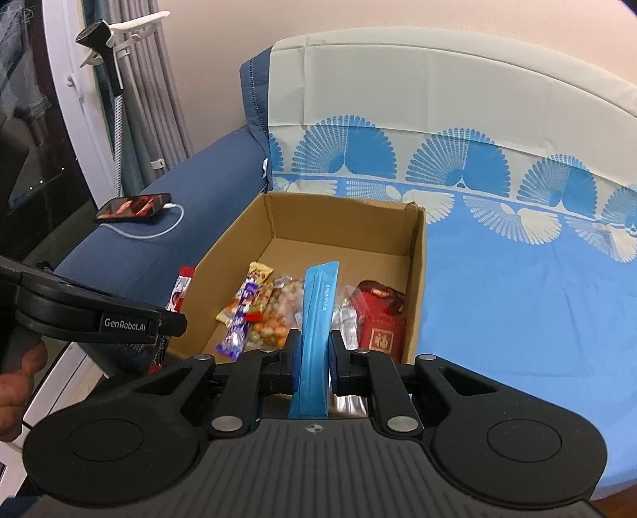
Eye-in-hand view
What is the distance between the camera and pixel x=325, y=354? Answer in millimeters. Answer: About 129 millimeters.
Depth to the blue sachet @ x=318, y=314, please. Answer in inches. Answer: Estimated at 5.6 inches.
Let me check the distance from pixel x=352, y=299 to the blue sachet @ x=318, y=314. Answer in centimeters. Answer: Around 29.7 centimeters.
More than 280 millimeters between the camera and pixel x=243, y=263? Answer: yes
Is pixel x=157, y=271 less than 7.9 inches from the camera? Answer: no
